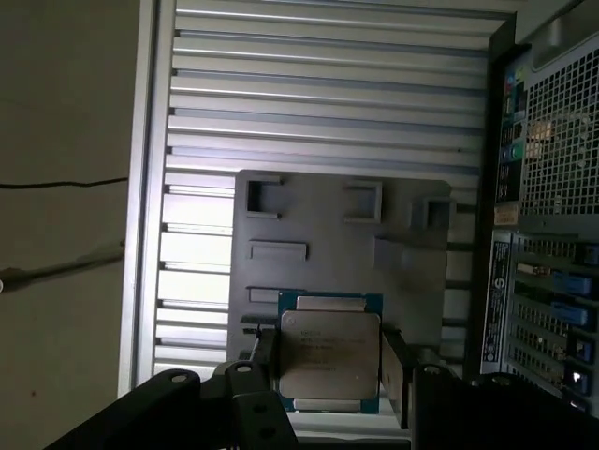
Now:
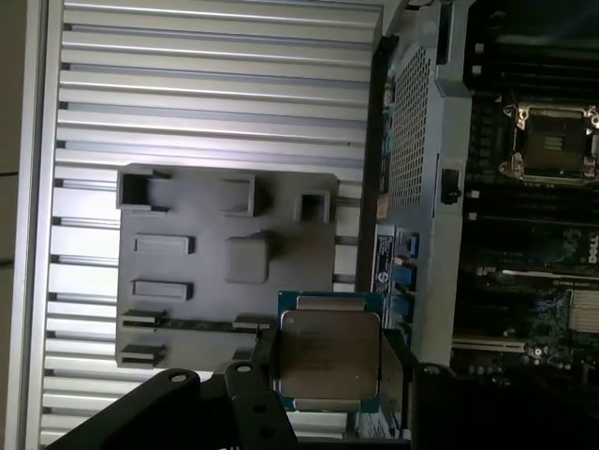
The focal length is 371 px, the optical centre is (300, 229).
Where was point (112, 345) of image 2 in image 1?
[223, 352]
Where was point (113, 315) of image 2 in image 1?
[225, 322]
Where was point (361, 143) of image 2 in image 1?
[474, 150]
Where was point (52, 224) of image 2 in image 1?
[161, 231]
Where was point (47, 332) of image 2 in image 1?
[155, 339]
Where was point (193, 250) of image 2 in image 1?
[308, 257]
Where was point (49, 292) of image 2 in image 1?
[157, 299]
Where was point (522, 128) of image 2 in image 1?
out of view
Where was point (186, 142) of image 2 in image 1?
[298, 148]
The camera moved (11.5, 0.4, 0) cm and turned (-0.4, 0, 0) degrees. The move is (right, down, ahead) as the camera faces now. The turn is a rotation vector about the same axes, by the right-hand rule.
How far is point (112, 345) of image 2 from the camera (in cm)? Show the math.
In image 1: (223, 352)
Lens distortion: small
With the camera's turn undone = (223, 352) rotated by (0.4, 0, 0) degrees = (223, 349)
Disparity in x = 223 - 112 = 111 px
Pixels from centre = 223 - 300 = -77 px
Depth = (focal length · move right - pixels from centre · move ahead) / disparity = (371 · 11.5 - (-77) · 0) / 111 = (4266.5 - 0) / 111 = 4266.5 / 111 = 38.4 cm
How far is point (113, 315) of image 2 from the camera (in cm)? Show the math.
In image 1: (225, 322)
Lens distortion: small
With the camera's turn undone = (225, 322) rotated by (0.4, 0, 0) degrees = (225, 319)
Disparity in x = 225 - 113 = 112 px
Pixels from centre = 225 - 300 = -75 px
Depth = (focal length · move right - pixels from centre · move ahead) / disparity = (371 · 11.5 - (-75) · 0) / 112 = (4266.5 - 0) / 112 = 4266.5 / 112 = 38.1 cm
